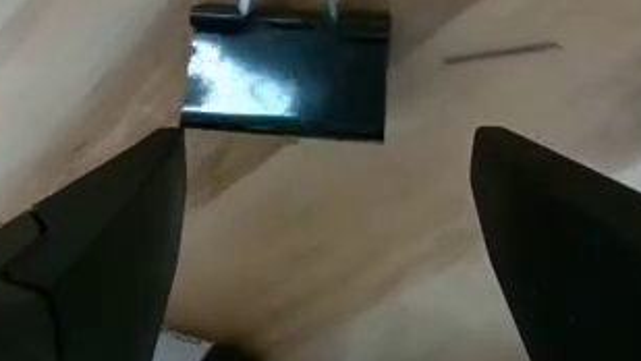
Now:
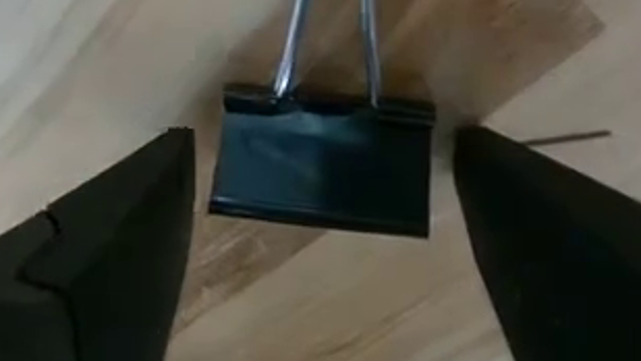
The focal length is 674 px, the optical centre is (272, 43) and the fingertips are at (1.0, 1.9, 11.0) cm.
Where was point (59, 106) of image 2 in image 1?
[39, 18]
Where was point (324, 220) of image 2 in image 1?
[289, 130]
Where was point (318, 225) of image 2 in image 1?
[284, 134]
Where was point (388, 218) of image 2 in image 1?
[350, 127]
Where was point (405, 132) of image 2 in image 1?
[363, 45]
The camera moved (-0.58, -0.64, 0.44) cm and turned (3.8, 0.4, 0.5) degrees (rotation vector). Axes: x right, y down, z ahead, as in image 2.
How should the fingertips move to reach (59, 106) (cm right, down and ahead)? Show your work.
In image 1: (39, 18)
Lens distortion: small
With the camera's turn undone = (39, 18) rotated by (-3.8, -0.4, -0.5) degrees = (34, 65)
Parallax in y = 65 - 106 = -41 px
Pixels from centre = 65 - 43 = 22 px
Depth = (focal length * move down - pixels from centre * move ahead) / parallax = (674 * (-0.64) - 22 * 0.44) / (-41) = (-431.36 - 9.68) / (-41) = -441.04 / (-41) = 10.8 cm
Right of the camera = (x - centre x) * depth / focal length = (59 - 272) * 10.8 / 674 = -3.4 cm
Down from the camera = (y - centre y) * depth / focal length = (106 - 43) * 10.8 / 674 = 1.0 cm
Offset = (right, down, depth) - fingertips = (-3.4, 1.0, 10.8) - (1.0, 1.9, 11.0) = (-4.4, -0.9, -0.2) cm
Between the fingers? maybe
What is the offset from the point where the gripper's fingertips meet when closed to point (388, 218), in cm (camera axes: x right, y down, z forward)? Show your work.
In image 1: (350, 127)
Lens distortion: small
With the camera's turn undone = (350, 127) rotated by (-3.8, -0.4, -0.5) degrees = (347, 172)
Parallax in y = 172 - 218 = -46 px
Pixels from centre = 172 - 43 = 129 px
Depth = (focal length * move down - pixels from centre * move ahead) / parallax = (674 * (-0.64) - 129 * 0.44) / (-46) = (-431.36 - 56.76) / (-46) = -488.12 / (-46) = 10.6 cm
Right of the camera = (x - centre x) * depth / focal length = (388 - 272) * 10.6 / 674 = 1.8 cm
Down from the camera = (y - centre y) * depth / focal length = (218 - 43) * 10.6 / 674 = 2.8 cm
Offset = (right, down, depth) - fingertips = (1.8, 2.8, 10.6) - (1.0, 1.9, 11.0) = (0.8, 0.9, -0.4) cm
Between the fingers? yes
